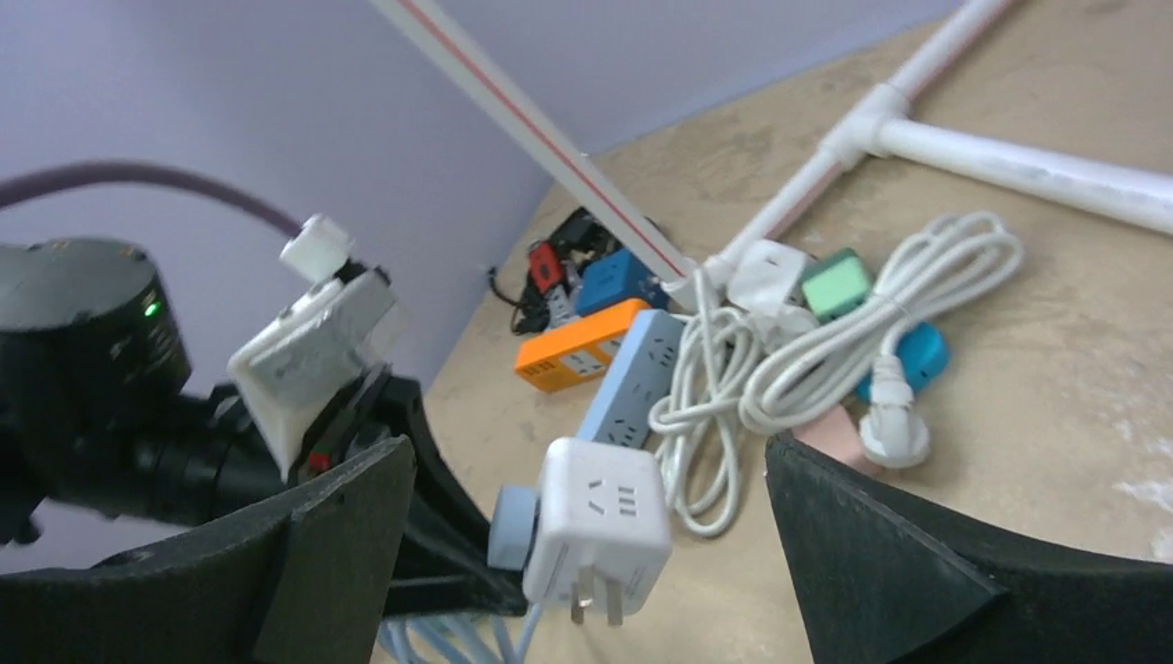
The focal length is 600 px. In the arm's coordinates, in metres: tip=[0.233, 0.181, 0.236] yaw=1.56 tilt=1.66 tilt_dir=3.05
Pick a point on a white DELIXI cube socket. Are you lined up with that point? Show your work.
White DELIXI cube socket: pixel (601, 554)
Where the gripper would land if it went straight down: below the picture
Gap right in the picture: about -0.073 m
Gap up in the picture: about 0.038 m
Picture right, in the arm's axes = (cos(yaw), sin(yaw)) = (cos(1.56), sin(1.56)) = (0.011, 1.000)
Picture up, in the arm's axes = (-sin(yaw), cos(yaw)) = (-1.000, 0.011)
Move = gap right * picture right + gap up * picture up = -0.073 * (0.011, 1.000) + 0.038 * (-1.000, 0.011) = (-0.039, -0.073) m
Target = tip + move = (0.233, 0.181) + (-0.039, -0.073) = (0.194, 0.108) m
Distance to move = sqrt((-0.039)^2 + (-0.073)^2) = 0.083 m
Lined up (within 0.02 m)? 0.083 >= 0.02, so no
